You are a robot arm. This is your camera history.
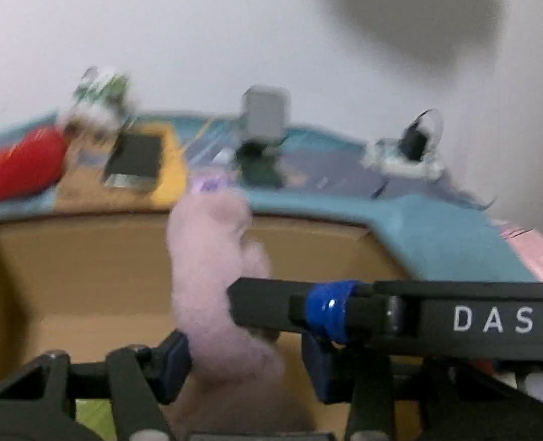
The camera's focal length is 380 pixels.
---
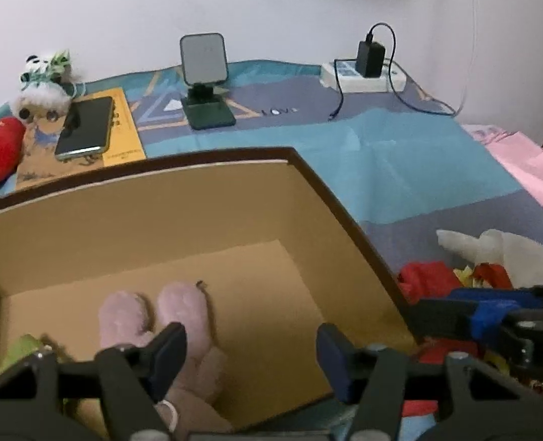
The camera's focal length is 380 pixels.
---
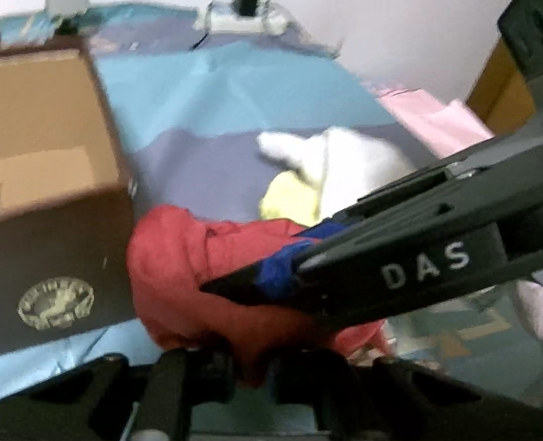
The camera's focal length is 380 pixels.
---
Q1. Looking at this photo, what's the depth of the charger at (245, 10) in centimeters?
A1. 59.4

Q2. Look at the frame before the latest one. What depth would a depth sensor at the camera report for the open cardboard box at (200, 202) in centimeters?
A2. 31.7

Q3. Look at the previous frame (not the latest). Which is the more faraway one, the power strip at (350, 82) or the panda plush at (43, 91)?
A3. power strip

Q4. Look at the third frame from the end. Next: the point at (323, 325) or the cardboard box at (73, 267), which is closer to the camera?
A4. point at (323, 325)

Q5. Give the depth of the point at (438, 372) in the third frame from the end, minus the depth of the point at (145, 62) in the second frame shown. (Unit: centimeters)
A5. -49.4

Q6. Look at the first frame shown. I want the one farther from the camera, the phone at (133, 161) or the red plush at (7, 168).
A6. phone

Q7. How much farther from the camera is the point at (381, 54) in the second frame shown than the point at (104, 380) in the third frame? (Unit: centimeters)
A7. 53.5

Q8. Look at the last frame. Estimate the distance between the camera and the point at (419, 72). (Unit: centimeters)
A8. 105.2

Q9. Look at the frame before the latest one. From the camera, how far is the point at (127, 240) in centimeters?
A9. 31.1

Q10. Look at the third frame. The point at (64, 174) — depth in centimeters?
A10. 28.7

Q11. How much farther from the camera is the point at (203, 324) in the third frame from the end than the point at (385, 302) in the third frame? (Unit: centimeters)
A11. 5.5

